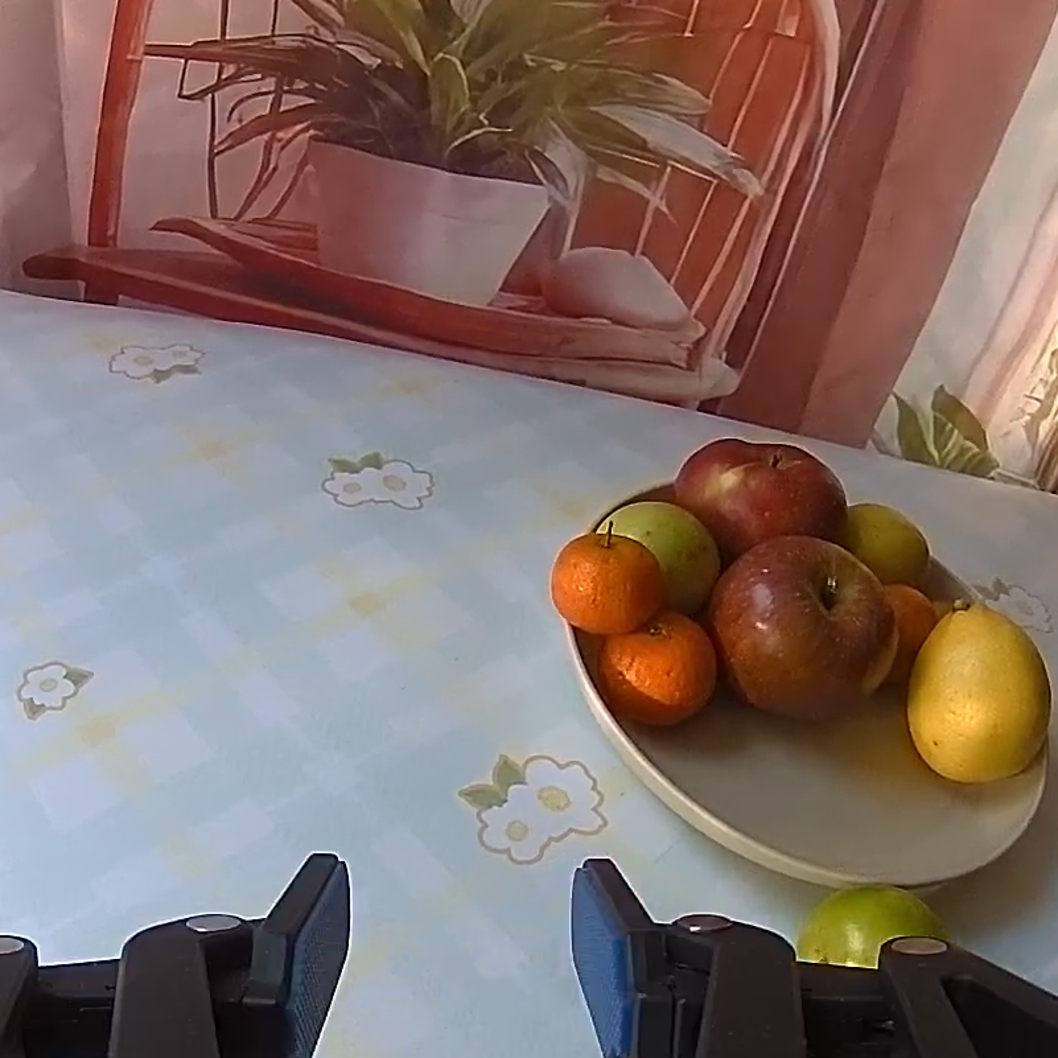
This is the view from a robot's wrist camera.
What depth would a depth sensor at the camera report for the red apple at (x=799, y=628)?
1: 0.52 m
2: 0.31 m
2

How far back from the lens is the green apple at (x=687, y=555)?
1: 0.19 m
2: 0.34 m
2

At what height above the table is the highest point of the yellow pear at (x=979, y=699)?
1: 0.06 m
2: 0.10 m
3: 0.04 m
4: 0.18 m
1

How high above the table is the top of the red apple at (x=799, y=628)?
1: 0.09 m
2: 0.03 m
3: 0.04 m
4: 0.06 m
4

